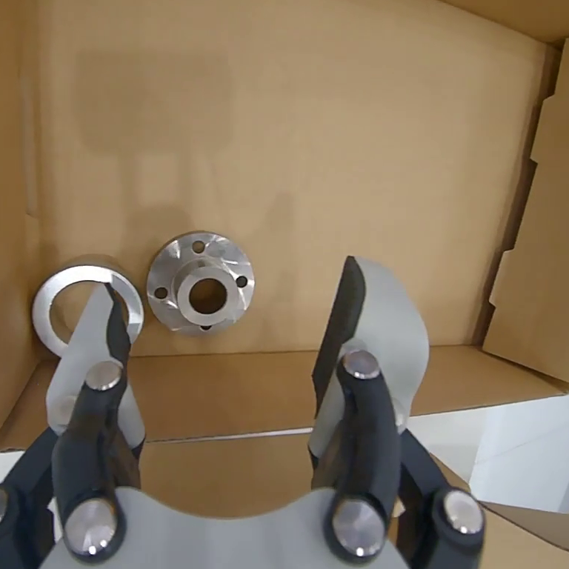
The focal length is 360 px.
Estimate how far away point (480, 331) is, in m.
0.25
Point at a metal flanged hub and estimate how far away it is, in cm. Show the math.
Position in the image: (201, 281)
Edges: (147, 283), (253, 283)
Size in the image = 253 - 147 = 106 px
Real size ≈ 5.4 cm
Distance = focal length · real size / size in the image = 360 · 5.4 / 106 = 18.3 cm
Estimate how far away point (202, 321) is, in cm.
18.1
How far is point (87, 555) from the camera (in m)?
0.05
